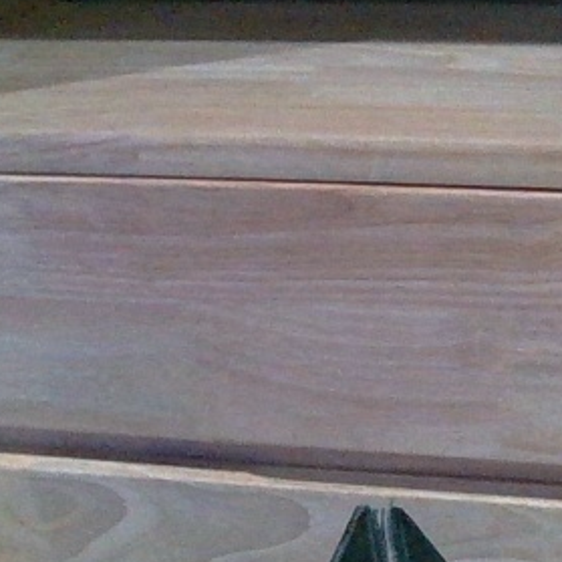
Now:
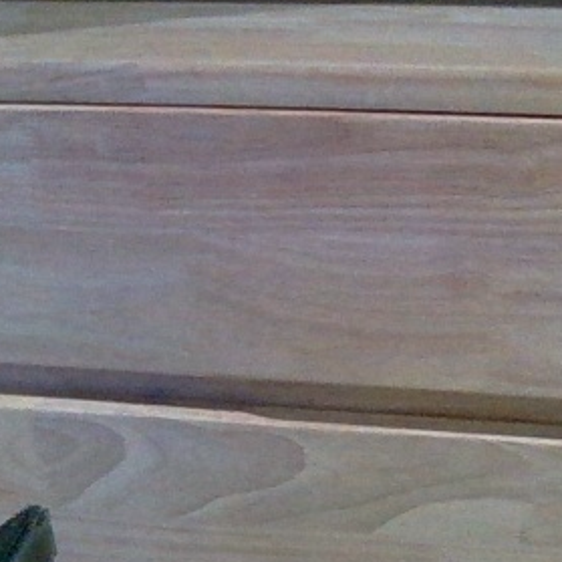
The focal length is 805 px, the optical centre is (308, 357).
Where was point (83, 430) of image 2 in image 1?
[83, 490]
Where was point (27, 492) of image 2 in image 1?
[27, 547]
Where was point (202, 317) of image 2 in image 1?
[202, 384]
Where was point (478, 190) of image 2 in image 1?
[488, 263]
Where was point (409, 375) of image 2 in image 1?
[416, 442]
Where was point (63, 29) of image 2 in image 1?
[54, 83]
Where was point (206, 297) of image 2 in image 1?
[206, 365]
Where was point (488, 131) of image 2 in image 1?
[499, 206]
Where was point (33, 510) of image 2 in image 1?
on the gripper
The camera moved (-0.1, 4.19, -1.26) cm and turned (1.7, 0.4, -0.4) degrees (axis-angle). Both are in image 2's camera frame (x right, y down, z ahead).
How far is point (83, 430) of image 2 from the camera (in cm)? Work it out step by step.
In image 1: (83, 490)
Lens distortion: small
Without the rotation = (83, 490) rotated by (-1.7, -0.4, 0.4) degrees = (75, 513)
Disparity in y = 513 - 430 = 83 px
Pixels from centre = 513 - 357 = 156 px
Depth = (focal length * move down - pixels from centre * move ahead) / disparity = (805 * 4.19 - 156 * (-1.26)) / 83 = (3372.95 - (-196.56)) / 83 = 3569.51 / 83 = 43.0 cm
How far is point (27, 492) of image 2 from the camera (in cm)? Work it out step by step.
In image 1: (27, 547)
Lens distortion: small
Without the rotation = (27, 547) rotated by (-1.7, -0.4, 0.4) degrees = (17, 571)
Disparity in y = 571 - 492 = 79 px
Pixels from centre = 571 - 357 = 214 px
Depth = (focal length * move down - pixels from centre * move ahead) / disparity = (805 * 4.19 - 214 * (-1.26)) / 79 = (3372.95 - (-269.64)) / 79 = 3642.59 / 79 = 46.1 cm
